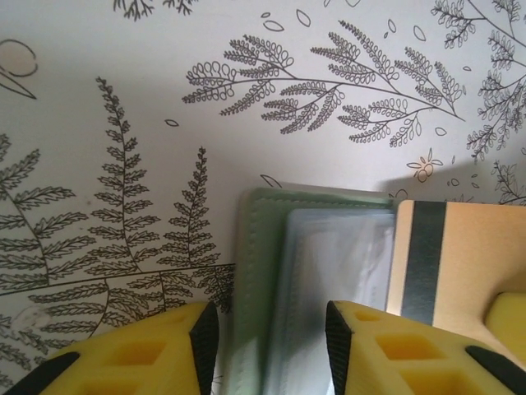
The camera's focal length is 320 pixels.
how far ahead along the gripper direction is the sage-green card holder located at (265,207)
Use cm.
1.6 cm.
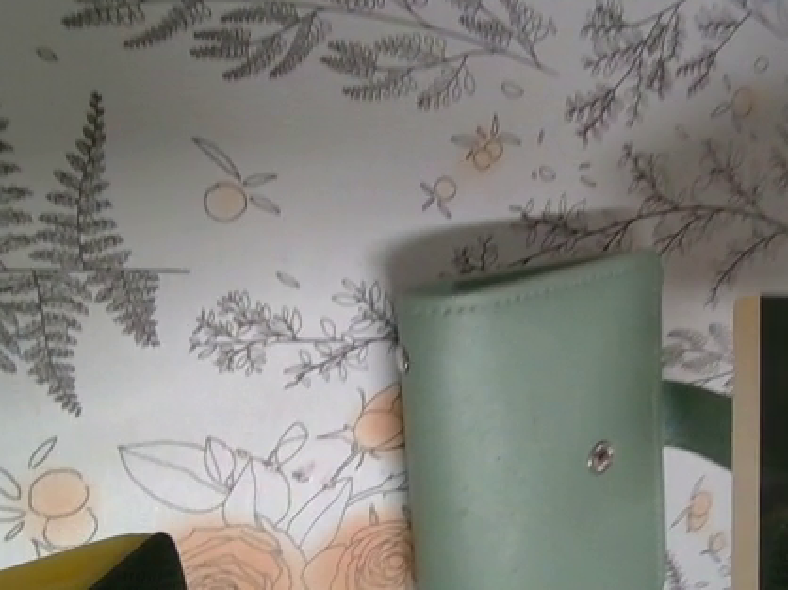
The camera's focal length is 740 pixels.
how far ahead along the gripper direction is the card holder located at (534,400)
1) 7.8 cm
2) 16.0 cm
1)
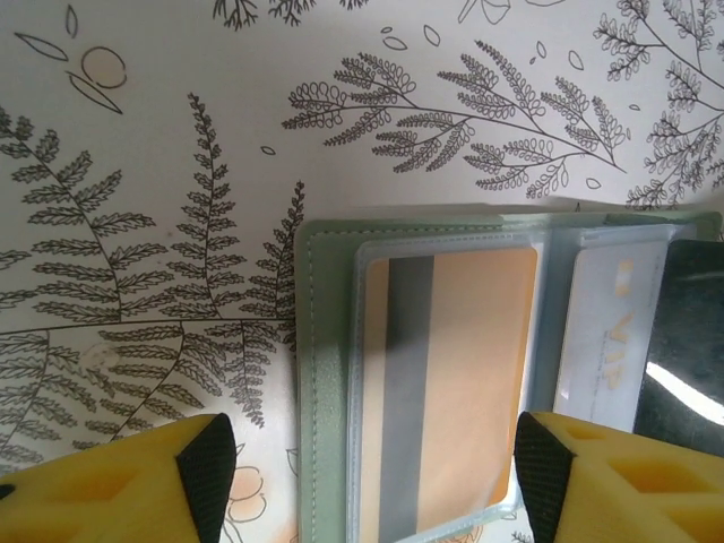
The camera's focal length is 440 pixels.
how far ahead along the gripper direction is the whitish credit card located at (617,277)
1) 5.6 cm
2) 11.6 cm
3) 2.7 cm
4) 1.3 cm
1)
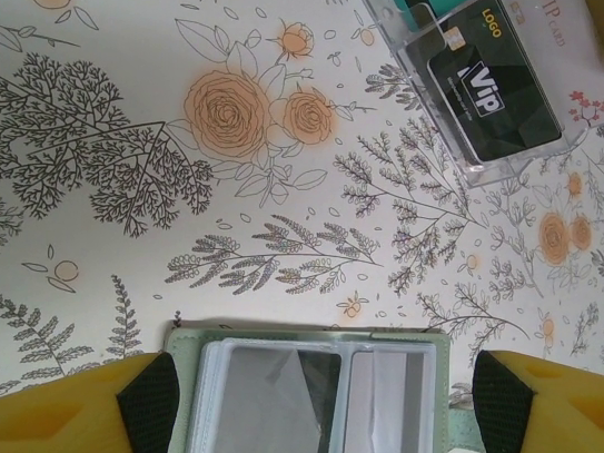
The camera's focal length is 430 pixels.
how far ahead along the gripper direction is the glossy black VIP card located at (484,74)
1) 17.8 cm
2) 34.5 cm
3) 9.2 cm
1)
